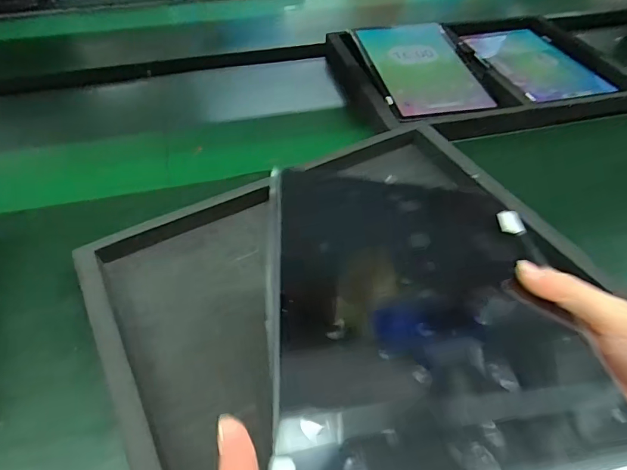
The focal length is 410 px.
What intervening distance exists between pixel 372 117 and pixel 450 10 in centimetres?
124.0

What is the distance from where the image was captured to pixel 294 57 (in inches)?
31.68

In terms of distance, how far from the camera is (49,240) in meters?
0.473

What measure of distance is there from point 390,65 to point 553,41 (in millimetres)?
379

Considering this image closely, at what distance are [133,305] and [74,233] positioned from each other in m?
0.175

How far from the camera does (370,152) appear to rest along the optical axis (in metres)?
0.521

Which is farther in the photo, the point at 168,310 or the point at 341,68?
the point at 341,68

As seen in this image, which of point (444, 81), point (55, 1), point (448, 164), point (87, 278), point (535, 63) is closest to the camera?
point (87, 278)

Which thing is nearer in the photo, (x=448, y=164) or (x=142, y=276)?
(x=142, y=276)

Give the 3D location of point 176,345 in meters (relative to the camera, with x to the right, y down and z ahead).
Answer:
(-0.119, 0.096, 0.360)

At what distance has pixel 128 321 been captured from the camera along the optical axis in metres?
0.359

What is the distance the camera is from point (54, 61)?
107.2cm

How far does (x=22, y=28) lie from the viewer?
1002 millimetres

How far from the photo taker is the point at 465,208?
32.4 centimetres

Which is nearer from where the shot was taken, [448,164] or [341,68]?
[448,164]

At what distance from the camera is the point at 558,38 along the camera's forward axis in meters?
0.810

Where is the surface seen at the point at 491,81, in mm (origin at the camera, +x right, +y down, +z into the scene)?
(286, -248, 673)

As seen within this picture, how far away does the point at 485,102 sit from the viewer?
2.108 ft

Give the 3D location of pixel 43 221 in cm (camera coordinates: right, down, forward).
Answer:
(-31.0, -1.5, 47.0)

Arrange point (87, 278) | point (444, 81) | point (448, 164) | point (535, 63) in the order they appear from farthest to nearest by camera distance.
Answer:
1. point (535, 63)
2. point (444, 81)
3. point (448, 164)
4. point (87, 278)

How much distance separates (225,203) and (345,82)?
355mm

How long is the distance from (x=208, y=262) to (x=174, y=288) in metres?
0.047

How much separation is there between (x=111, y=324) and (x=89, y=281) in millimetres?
54
